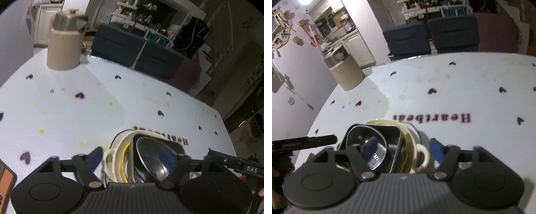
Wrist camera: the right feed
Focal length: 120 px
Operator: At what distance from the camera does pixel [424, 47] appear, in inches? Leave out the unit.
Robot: 29.7
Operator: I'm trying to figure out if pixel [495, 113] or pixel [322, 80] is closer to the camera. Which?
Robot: pixel [495, 113]
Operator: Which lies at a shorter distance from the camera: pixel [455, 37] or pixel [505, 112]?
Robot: pixel [505, 112]
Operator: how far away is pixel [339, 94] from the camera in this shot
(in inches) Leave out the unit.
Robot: 21.1
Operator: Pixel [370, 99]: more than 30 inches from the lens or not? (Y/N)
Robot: N
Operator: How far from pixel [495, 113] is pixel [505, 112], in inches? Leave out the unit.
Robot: 1.2
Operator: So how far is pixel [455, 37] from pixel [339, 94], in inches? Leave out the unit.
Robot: 31.4
